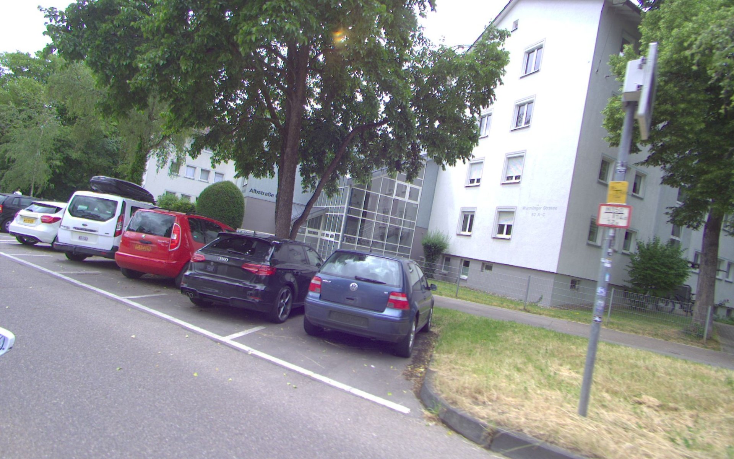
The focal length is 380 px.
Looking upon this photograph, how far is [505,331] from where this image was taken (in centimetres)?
843

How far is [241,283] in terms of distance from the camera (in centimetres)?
593

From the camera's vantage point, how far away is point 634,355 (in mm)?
7461

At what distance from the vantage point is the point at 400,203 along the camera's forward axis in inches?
1011

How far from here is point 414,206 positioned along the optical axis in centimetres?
2346

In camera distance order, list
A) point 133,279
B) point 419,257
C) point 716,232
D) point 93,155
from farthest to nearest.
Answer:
1. point 93,155
2. point 419,257
3. point 716,232
4. point 133,279

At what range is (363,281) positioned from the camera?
5330 mm

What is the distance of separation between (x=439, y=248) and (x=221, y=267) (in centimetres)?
1580

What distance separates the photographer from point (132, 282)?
320 inches

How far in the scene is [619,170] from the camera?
11.3 feet

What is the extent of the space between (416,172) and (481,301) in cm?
533

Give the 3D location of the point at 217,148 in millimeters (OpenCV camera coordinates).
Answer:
(-5823, -3366, 14535)

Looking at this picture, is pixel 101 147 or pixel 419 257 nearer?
pixel 419 257

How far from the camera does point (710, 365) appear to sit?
7.80 m

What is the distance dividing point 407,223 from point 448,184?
360 cm

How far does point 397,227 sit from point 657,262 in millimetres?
12825

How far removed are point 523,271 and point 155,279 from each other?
14444 millimetres

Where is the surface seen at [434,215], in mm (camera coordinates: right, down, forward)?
(4136, -1493, 23585)

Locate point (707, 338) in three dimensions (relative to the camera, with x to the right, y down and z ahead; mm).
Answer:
(9888, 2777, 11026)

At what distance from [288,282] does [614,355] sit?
6.30m

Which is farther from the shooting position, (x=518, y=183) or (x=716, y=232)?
(x=518, y=183)

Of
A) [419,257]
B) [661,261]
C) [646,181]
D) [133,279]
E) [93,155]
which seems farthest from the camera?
[93,155]

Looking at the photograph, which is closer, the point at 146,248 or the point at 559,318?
the point at 146,248
